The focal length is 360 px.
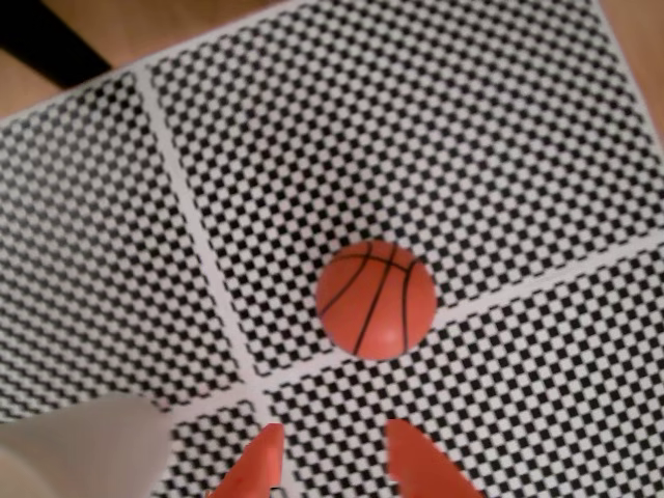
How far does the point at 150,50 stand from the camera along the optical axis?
22.8 cm

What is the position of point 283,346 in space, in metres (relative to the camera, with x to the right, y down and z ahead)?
(-0.028, 0.055, 0.214)

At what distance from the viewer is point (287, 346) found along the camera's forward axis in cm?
21.4

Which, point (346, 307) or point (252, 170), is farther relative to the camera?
point (252, 170)

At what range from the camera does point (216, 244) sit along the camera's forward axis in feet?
0.722

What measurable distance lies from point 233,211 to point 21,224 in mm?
135

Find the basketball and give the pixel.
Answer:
(375, 301)

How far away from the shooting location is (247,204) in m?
0.221

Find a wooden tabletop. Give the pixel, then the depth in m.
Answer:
[156,27], 0.228 m

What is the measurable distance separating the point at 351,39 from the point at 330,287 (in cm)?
15.5

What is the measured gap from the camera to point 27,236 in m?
0.225

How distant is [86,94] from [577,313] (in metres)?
0.321

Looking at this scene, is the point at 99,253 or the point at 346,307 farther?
the point at 99,253

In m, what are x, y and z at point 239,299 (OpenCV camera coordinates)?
(-0.055, 0.027, 0.217)

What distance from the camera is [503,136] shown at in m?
0.214

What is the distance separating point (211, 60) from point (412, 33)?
0.124m

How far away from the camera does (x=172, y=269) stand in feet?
0.720

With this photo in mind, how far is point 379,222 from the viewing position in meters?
0.218

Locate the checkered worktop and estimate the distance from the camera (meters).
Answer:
[467,125], 0.215 meters

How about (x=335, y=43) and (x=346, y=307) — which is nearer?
(x=346, y=307)
